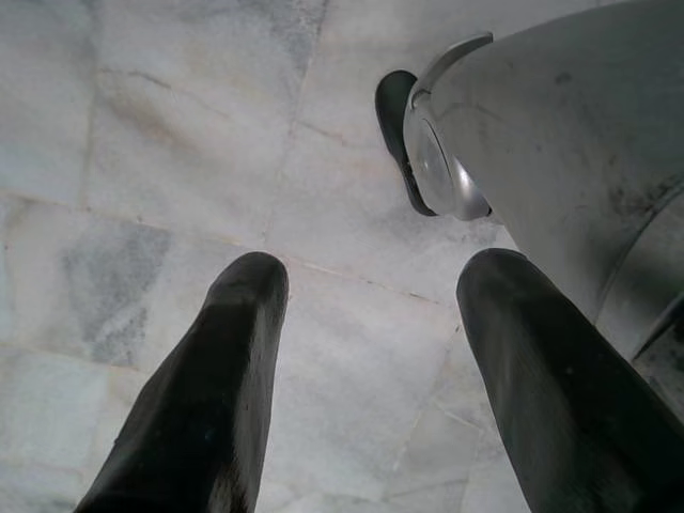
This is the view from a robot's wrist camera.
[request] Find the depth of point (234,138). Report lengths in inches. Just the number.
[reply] 22.6
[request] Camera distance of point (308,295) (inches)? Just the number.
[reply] 25.4
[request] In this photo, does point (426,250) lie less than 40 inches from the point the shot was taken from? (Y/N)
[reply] Y
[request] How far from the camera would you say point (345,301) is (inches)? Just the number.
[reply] 25.5
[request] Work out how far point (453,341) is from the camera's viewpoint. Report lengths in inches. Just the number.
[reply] 26.0
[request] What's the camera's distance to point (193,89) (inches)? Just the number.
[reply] 22.0
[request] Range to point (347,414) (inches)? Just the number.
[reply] 27.4
